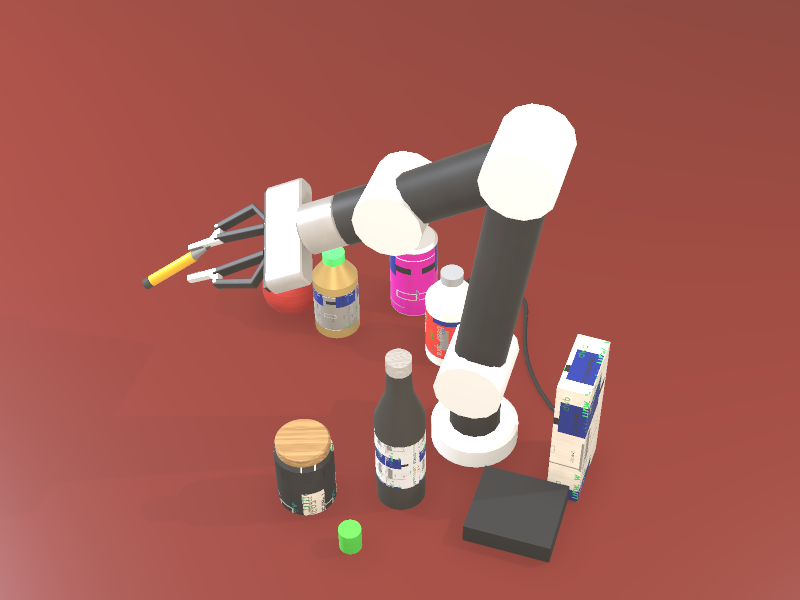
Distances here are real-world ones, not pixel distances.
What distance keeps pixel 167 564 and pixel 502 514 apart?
396 millimetres

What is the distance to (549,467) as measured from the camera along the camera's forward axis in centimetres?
153.6

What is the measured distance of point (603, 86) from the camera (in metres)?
2.213

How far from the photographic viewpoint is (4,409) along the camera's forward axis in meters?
1.684

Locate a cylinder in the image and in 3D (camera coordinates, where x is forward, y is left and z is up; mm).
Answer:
(350,536), at (1489, 57, -274)

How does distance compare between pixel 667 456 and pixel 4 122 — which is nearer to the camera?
pixel 667 456

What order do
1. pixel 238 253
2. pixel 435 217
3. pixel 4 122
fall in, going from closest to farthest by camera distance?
pixel 435 217, pixel 238 253, pixel 4 122

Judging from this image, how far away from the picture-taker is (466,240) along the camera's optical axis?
1920 mm

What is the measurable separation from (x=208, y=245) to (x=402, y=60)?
81.8cm

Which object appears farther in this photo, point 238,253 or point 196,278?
point 238,253

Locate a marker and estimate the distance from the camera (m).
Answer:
[173,268], 1.591 m

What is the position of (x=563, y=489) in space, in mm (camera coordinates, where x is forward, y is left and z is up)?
(1539, -195, -227)

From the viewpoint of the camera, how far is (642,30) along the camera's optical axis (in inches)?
92.29

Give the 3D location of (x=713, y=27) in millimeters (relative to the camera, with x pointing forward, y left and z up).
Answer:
(2348, -572, 497)

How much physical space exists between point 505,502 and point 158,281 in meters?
0.505

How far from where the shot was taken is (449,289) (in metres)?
1.657

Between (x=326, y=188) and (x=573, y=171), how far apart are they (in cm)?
39.2

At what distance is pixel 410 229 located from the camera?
1.442 m

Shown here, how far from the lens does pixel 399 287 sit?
1.769 metres
